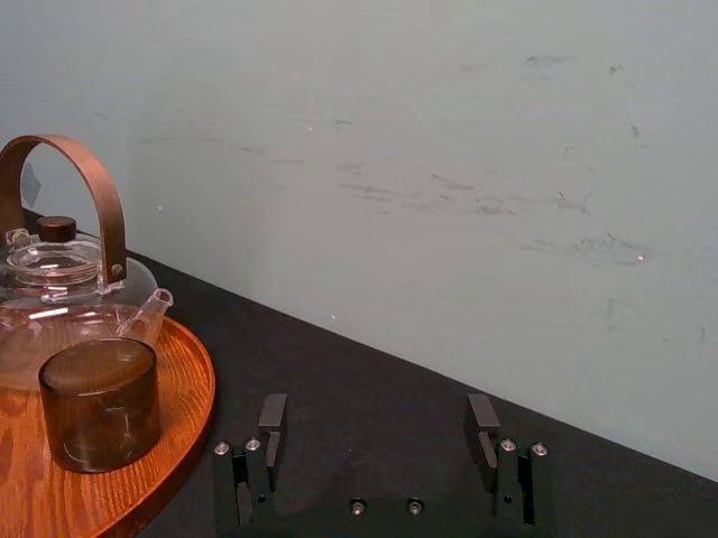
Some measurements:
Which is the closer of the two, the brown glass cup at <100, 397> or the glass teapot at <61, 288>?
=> The brown glass cup.
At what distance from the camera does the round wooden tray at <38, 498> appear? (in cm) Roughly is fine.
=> 25 centimetres.
